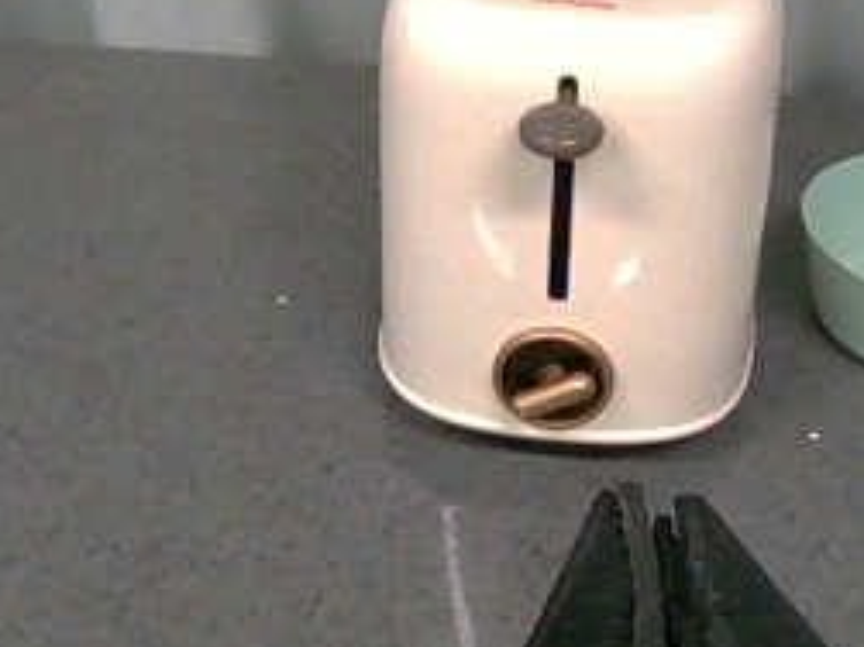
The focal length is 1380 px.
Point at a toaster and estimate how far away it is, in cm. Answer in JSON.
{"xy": [576, 111], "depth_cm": 38.6}
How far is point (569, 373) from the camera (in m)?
0.445
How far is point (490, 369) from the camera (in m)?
0.453
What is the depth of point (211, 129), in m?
0.697
